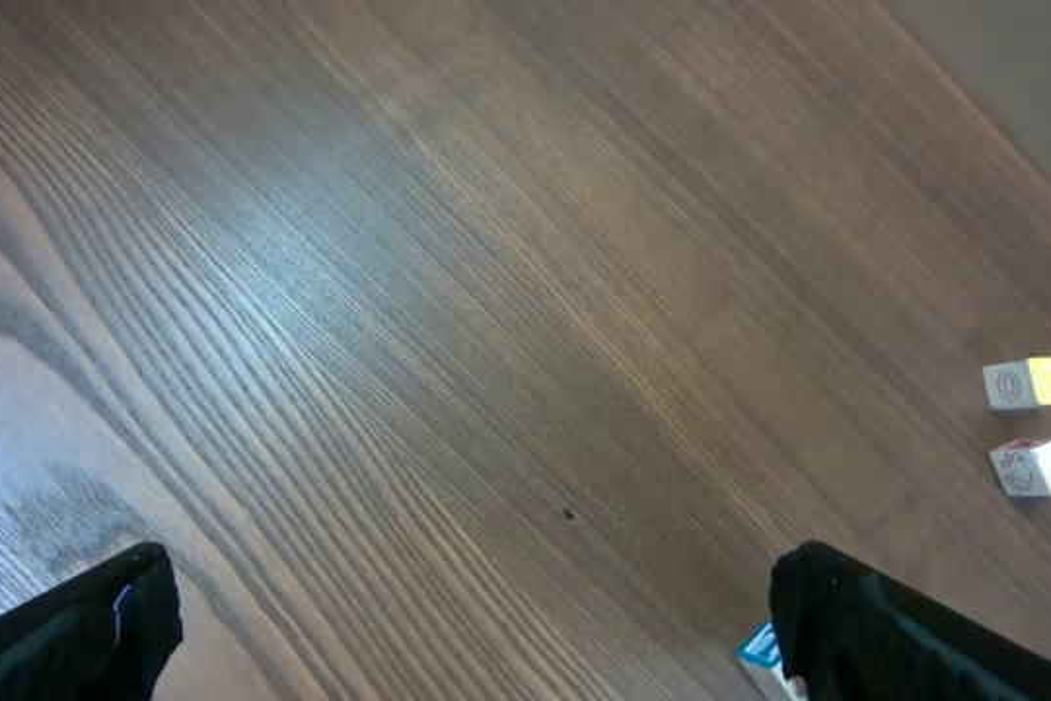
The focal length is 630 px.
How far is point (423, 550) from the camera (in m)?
0.319
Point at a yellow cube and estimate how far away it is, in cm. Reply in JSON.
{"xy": [1030, 384], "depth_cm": 39.5}
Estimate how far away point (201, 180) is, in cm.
33.6
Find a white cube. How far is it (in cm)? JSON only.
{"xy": [1036, 468], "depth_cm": 38.2}
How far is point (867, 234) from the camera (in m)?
0.428
